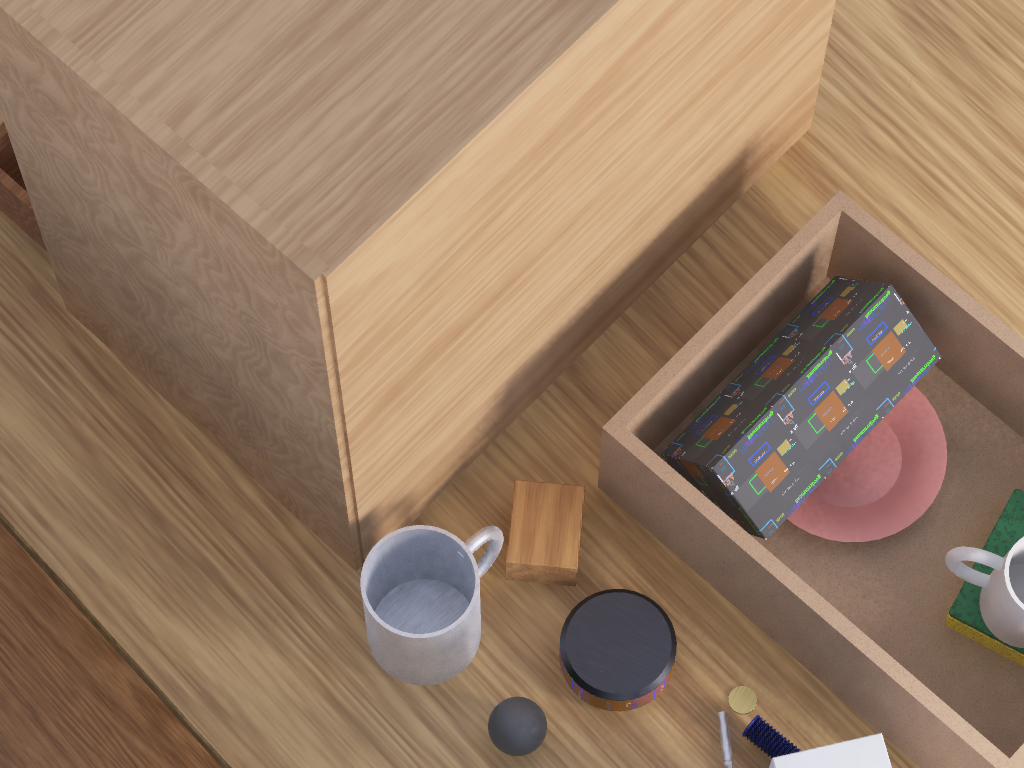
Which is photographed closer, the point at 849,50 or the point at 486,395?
the point at 486,395

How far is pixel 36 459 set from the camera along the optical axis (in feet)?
7.499

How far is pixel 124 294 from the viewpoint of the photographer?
2.153 m

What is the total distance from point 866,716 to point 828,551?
131mm

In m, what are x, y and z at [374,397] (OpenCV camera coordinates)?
(-0.091, 0.009, 1.995)

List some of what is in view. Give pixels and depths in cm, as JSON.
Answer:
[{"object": "mug", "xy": [996, 588], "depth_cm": 214.8}, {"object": "coin", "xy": [742, 700], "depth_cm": 221.1}]

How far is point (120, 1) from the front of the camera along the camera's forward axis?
6.056 ft

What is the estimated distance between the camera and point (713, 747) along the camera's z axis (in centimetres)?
219.9

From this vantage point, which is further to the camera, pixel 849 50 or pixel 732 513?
pixel 849 50

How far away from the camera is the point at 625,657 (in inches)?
86.19

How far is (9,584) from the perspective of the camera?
10.027 ft

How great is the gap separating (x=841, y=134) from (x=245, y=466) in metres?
0.542

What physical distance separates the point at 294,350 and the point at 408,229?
13.9 cm

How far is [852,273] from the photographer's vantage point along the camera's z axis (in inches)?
90.62

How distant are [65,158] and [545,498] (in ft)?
1.507

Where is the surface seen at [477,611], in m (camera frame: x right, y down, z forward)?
(-0.025, 0.162, 2.153)

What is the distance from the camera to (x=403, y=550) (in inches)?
85.79
